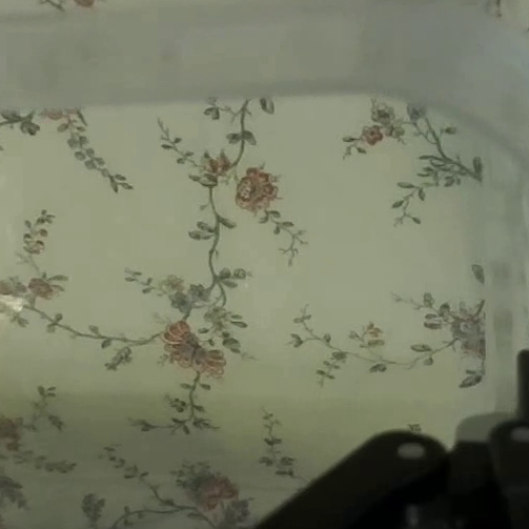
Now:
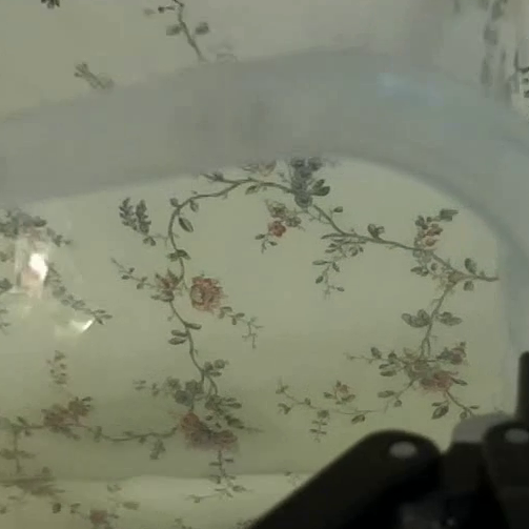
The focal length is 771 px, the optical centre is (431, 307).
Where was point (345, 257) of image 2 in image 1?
[442, 182]
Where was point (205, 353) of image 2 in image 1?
[229, 260]
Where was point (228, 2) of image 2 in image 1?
out of view
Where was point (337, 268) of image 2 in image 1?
[426, 193]
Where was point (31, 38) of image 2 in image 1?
out of view
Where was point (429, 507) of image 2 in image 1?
on the gripper
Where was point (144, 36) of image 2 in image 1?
out of view
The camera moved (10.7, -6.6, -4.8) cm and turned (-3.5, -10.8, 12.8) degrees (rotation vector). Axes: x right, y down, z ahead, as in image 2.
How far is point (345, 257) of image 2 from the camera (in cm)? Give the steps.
In image 1: (442, 182)
Lens distortion: small
With the camera's turn undone = (442, 182) rotated by (3.5, 10.8, -12.8) degrees = (555, 115)
Shift in x = 555 - 345 = 210 px
Pixels from centre = 555 - 431 = 124 px
Depth = (focal length · move right - pixels from centre · move ahead) / shift = (771 · 10.7 - 124 · (-4.8)) / 210 = (8249.7 - (-595.2)) / 210 = 8844.9 / 210 = 42.1 cm
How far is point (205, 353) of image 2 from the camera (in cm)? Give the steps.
In image 1: (229, 260)
Lens distortion: small
With the camera's turn undone = (229, 260) rotated by (3.5, 10.8, -12.8) degrees = (367, 244)
Shift in x = 367 - 205 = 162 px
Pixels from centre = 367 - 431 = -64 px
Depth = (focal length · move right - pixels from centre · move ahead) / shift = (771 · 10.7 - (-64) · (-4.8)) / 162 = (8249.7 - 307.2) / 162 = 7942.5 / 162 = 49.0 cm
